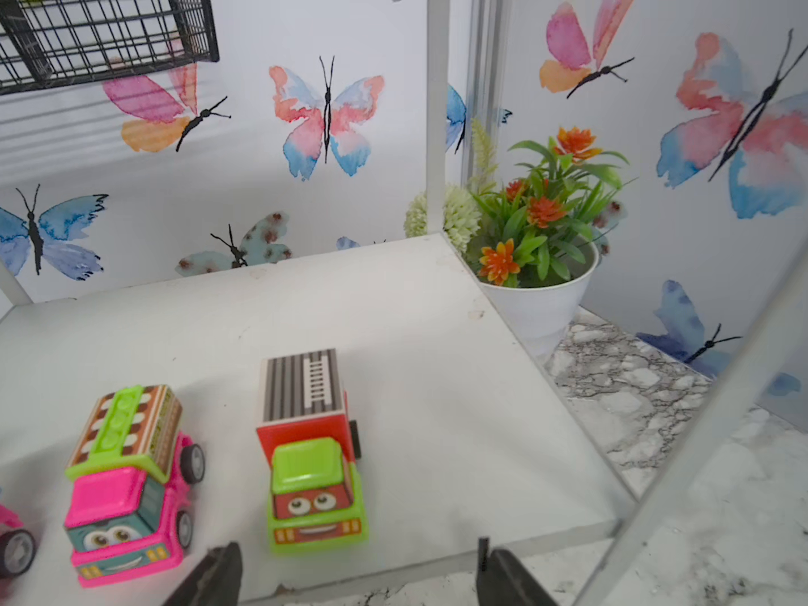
Question: Where is the potted plant near (541, 236) left-right relative to the gripper fingers, and how far (m)?
Answer: right by 0.137 m

Question: How much approach distance remains between the fingertips and the potted plant near (541, 236) (m)?
Answer: approximately 0.221 m

